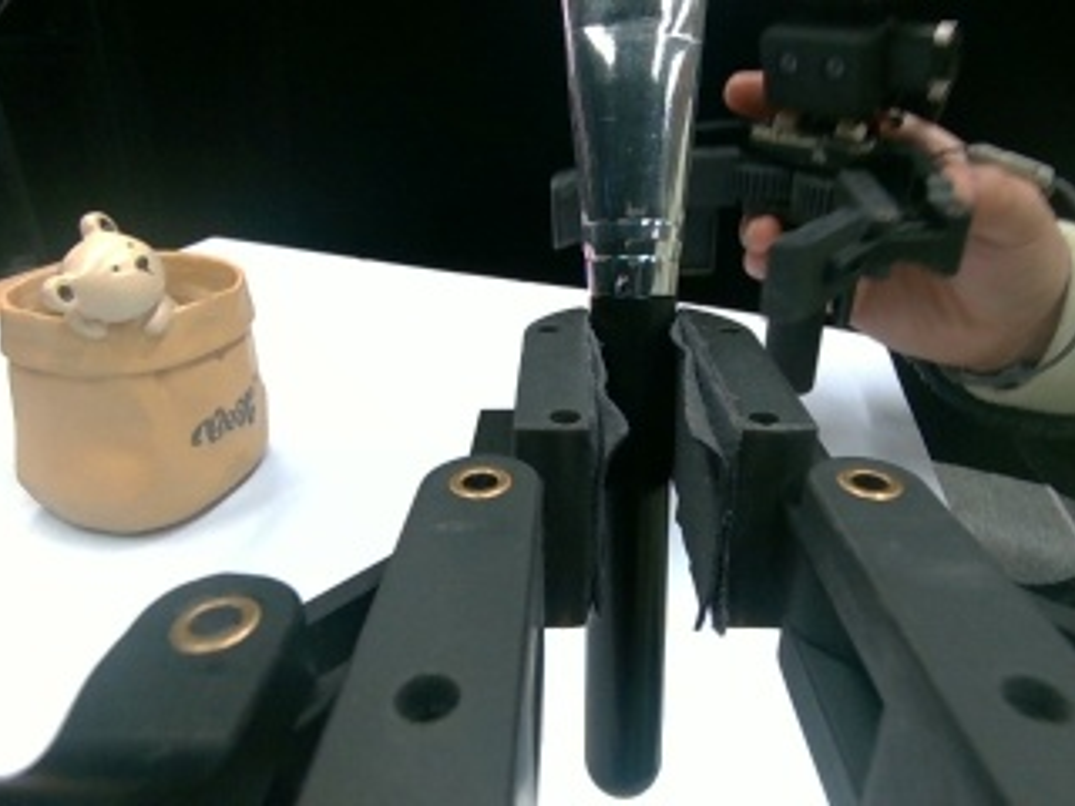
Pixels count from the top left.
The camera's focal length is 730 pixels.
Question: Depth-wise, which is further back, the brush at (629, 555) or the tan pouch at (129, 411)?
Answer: the tan pouch

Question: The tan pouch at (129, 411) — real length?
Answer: 0.104 metres

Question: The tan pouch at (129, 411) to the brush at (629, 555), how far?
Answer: 0.205 metres

